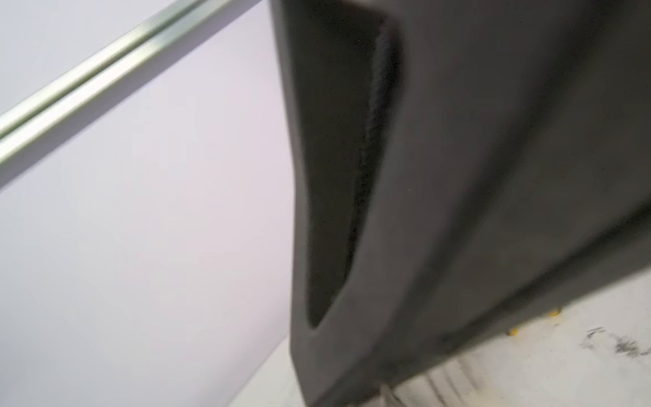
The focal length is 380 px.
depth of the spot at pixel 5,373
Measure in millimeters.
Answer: 423 mm
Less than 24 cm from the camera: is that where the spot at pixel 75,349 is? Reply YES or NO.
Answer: NO
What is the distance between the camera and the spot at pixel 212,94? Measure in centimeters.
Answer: 51.6 cm
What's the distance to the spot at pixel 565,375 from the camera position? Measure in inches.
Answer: 11.2 in
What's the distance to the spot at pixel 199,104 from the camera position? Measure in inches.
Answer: 20.0 in
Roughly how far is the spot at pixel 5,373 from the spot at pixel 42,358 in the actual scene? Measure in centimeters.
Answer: 3.4 cm
